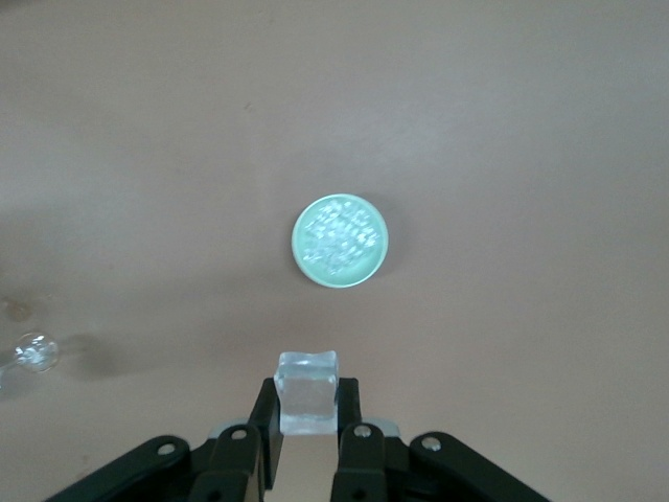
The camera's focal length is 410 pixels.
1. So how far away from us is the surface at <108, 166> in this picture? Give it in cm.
Roughly 61.8 cm.
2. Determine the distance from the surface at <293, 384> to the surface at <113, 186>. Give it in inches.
Roughly 23.6 in.
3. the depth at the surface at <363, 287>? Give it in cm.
Roughly 64.1 cm.
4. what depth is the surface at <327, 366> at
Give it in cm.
Roughly 15.2 cm.
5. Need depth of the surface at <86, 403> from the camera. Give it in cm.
Roughly 67.5 cm.
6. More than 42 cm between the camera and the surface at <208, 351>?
Yes.
